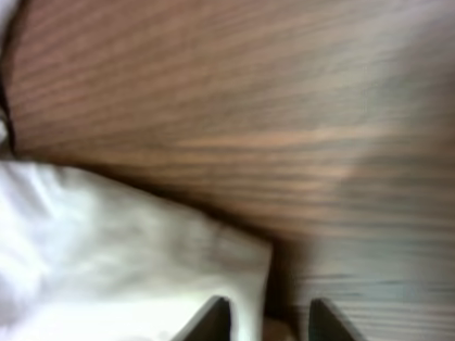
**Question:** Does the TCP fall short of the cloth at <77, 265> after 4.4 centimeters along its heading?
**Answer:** Yes.

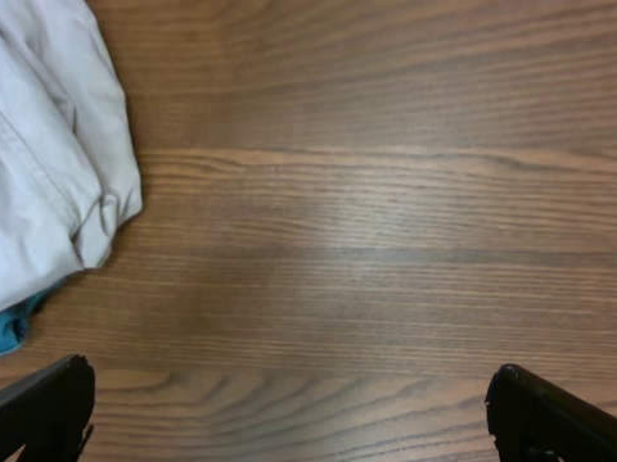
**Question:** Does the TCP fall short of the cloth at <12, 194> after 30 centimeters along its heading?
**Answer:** No.

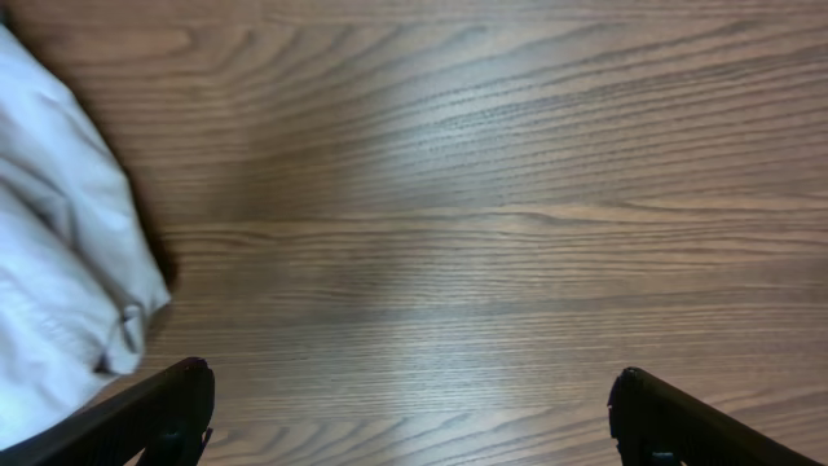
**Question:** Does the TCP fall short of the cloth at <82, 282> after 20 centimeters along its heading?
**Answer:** No.

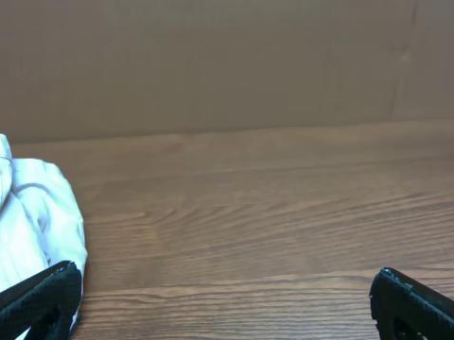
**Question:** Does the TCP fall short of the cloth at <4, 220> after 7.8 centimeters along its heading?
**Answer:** Yes.

